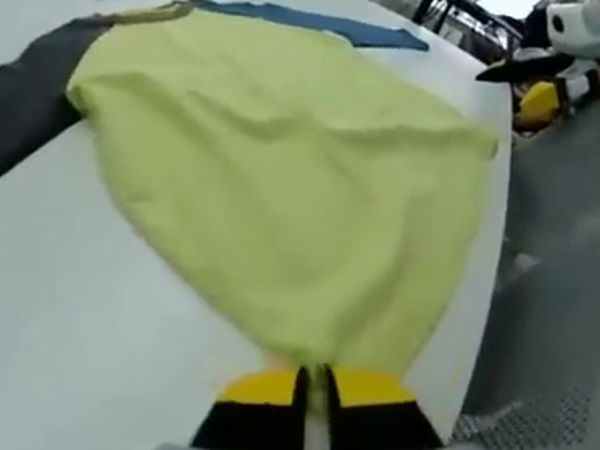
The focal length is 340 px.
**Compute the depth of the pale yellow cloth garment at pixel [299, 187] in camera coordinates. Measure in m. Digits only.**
0.196

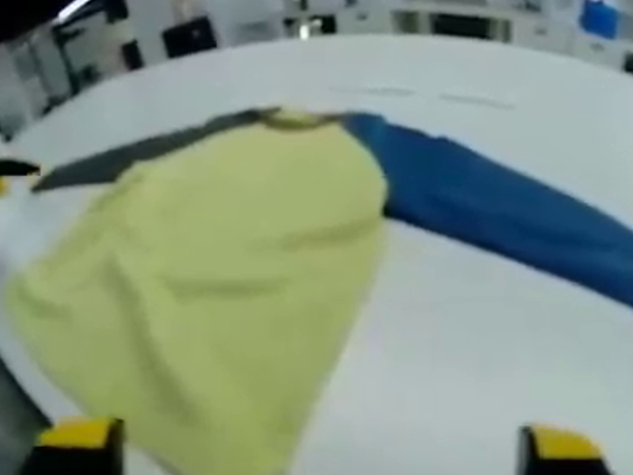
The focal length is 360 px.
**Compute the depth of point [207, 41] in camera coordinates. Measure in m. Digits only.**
2.374

